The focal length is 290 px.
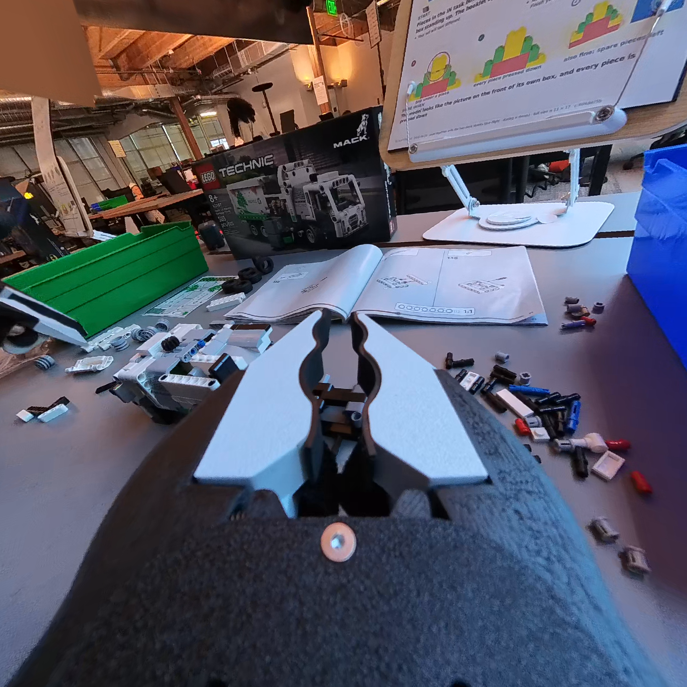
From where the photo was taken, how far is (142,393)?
9.65 inches

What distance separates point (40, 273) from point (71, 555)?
61.2 cm

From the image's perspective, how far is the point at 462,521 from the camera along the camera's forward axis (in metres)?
0.056

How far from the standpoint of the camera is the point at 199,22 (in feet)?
13.101

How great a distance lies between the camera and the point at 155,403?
9.33 inches

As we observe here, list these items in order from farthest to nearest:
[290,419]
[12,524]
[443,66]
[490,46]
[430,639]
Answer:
1. [443,66]
2. [490,46]
3. [12,524]
4. [290,419]
5. [430,639]

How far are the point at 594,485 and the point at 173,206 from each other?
4.466 meters

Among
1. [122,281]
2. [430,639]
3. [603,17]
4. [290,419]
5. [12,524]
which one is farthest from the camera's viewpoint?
[122,281]

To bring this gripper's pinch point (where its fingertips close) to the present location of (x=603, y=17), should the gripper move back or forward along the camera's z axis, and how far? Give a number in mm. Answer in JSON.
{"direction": "forward", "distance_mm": 110}

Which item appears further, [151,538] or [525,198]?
[525,198]

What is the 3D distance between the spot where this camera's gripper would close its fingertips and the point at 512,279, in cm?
25.4

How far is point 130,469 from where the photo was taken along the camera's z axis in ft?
0.755

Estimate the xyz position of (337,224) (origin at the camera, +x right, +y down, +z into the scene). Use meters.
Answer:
(-0.010, -0.215, 0.522)

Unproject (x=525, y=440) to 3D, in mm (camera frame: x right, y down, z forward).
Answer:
(111, 59, 176)

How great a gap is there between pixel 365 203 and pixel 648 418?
1.458ft

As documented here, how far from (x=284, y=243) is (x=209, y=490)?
1.887 ft

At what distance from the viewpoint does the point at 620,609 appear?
4.49 inches

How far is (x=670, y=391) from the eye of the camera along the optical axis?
0.589 feet

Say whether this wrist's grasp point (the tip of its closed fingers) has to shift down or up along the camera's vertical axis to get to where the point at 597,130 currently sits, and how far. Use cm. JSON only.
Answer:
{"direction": "up", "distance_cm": 18.2}

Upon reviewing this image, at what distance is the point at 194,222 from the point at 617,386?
427.1cm

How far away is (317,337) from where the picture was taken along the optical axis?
0.115 meters

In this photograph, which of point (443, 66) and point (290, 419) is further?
point (443, 66)

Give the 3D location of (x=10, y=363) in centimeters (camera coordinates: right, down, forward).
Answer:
(-50.0, 3.0, 43.3)

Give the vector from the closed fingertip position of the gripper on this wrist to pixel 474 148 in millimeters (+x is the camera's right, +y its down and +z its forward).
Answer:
(152, -209, 179)

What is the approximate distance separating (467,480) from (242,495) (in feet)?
0.160

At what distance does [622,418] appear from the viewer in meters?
0.173

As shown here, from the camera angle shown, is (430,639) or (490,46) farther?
(490,46)
